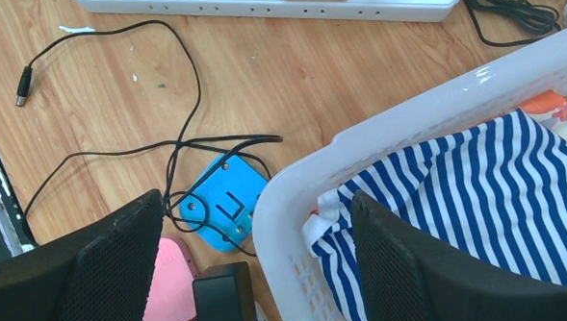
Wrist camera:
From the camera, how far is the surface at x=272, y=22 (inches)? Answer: 13.3 in.
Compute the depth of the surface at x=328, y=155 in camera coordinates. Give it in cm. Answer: 22.2 cm.
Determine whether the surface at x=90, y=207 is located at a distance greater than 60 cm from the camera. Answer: No.
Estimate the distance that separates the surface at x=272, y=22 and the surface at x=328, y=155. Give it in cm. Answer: 16.4 cm.
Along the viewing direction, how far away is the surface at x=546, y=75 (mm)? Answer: 221 mm.
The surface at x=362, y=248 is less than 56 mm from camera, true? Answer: No.
